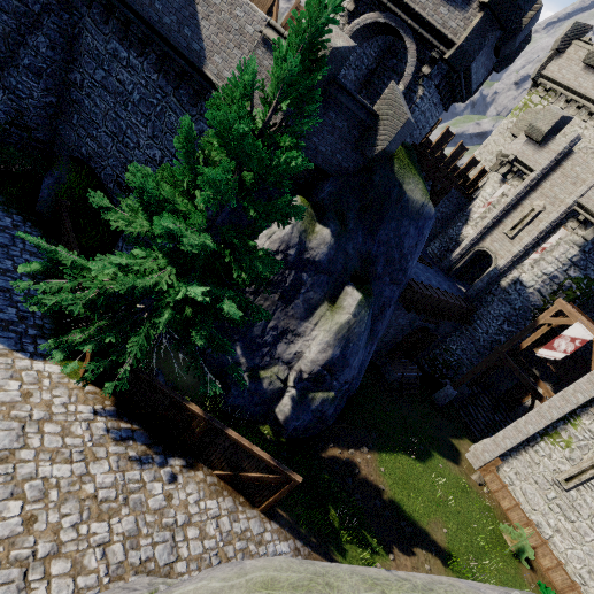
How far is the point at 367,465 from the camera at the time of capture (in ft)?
52.0

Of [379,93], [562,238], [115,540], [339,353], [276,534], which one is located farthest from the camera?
[562,238]

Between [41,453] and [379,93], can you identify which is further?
[379,93]

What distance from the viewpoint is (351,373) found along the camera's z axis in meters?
15.0

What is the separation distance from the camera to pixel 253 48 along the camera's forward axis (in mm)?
12230

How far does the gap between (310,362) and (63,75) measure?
15.8 metres

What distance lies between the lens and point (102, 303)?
335 inches

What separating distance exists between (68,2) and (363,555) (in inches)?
939

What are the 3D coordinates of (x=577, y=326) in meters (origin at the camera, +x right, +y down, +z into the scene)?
(15.13, 1.63, 18.73)

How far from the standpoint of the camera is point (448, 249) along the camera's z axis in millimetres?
26637

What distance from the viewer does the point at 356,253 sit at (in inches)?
567

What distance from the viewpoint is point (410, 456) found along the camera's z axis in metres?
18.0

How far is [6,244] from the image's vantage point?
13.1 m

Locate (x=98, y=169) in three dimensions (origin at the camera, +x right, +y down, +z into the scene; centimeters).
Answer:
(-870, -559, 1713)

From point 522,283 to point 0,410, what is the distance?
25.4 meters

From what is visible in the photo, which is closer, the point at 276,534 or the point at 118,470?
the point at 118,470

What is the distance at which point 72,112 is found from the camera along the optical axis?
1698cm

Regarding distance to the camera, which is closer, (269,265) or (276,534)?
(269,265)

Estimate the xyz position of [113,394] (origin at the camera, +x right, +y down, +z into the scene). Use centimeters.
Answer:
(-481, 261, 1000)

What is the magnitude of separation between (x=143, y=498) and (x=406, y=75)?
53.7ft

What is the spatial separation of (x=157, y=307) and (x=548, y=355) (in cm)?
2067

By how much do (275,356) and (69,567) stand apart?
838 centimetres

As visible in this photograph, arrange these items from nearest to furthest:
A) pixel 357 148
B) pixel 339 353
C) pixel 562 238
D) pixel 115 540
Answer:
pixel 115 540 < pixel 357 148 < pixel 339 353 < pixel 562 238
